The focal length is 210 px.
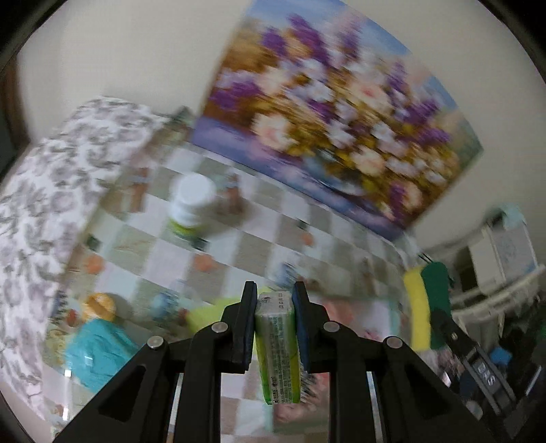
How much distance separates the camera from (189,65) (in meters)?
0.320

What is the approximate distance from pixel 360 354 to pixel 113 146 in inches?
19.15

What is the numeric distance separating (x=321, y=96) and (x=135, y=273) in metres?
0.416

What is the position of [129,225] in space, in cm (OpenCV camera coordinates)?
(-22.1, -1.4, 27.1)

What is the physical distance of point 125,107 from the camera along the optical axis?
14.04 inches

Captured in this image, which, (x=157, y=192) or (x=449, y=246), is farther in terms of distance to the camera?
(x=449, y=246)

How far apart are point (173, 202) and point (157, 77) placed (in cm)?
37.8

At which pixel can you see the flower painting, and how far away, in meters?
(334, 136), 0.359 meters

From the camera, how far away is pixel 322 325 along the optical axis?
0.079 metres

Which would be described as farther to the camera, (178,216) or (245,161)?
(245,161)

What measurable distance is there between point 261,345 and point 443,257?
918 mm

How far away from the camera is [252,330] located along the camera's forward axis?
87 mm

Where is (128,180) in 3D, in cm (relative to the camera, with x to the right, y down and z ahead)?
(-24.3, -9.1, 28.6)

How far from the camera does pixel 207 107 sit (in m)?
0.333

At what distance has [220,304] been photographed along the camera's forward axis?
0.937ft

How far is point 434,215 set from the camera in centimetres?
54.1

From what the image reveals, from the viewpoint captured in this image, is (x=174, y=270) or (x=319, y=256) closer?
(x=174, y=270)

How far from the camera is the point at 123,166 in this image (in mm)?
303

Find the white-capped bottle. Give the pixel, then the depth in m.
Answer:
(191, 204), 0.225 m
